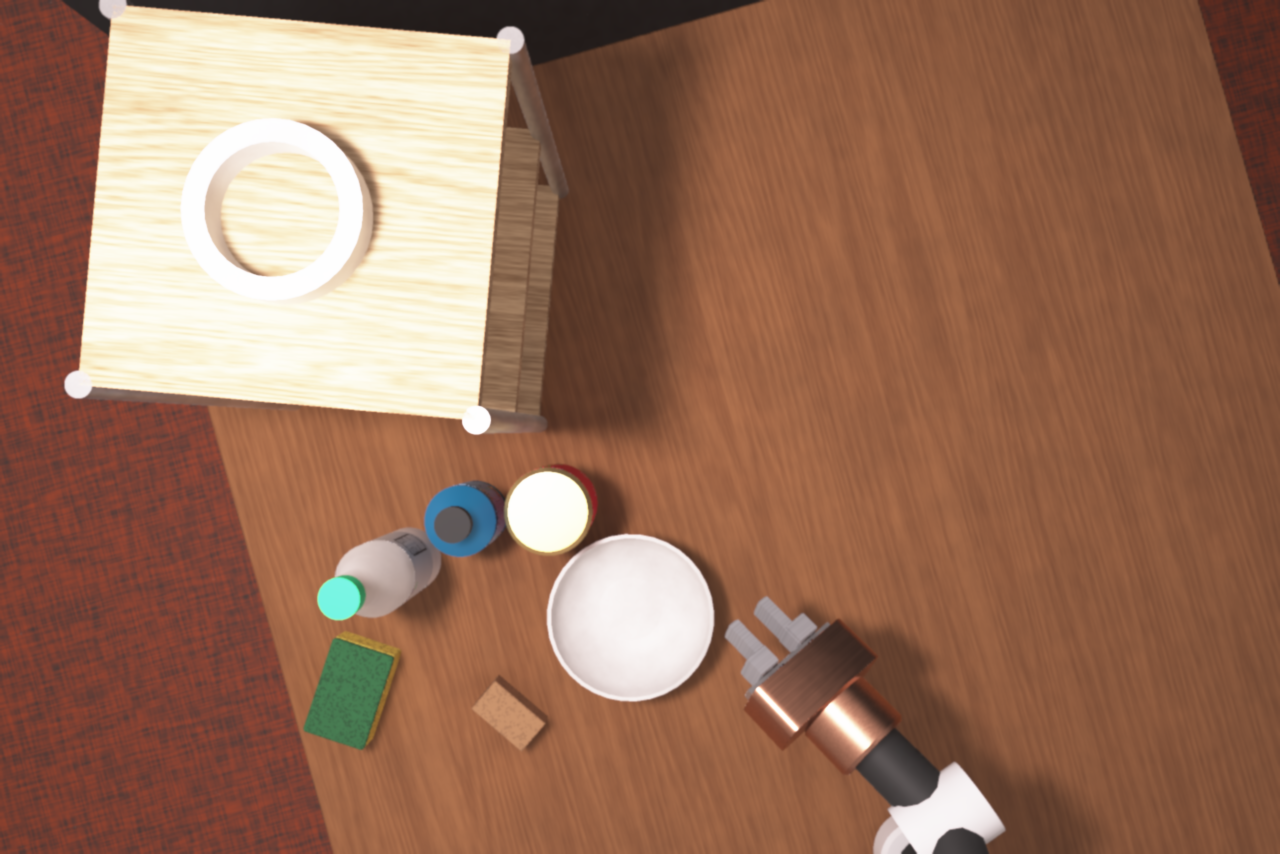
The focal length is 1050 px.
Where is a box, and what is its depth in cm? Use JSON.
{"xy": [510, 713], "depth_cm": 95.9}
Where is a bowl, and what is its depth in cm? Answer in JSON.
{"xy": [630, 617], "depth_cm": 98.3}
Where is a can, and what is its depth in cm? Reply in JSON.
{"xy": [550, 509], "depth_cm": 87.7}
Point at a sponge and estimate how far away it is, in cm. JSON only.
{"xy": [352, 690], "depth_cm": 95.0}
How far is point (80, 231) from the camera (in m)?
1.75
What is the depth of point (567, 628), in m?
0.96
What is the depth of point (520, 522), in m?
0.88
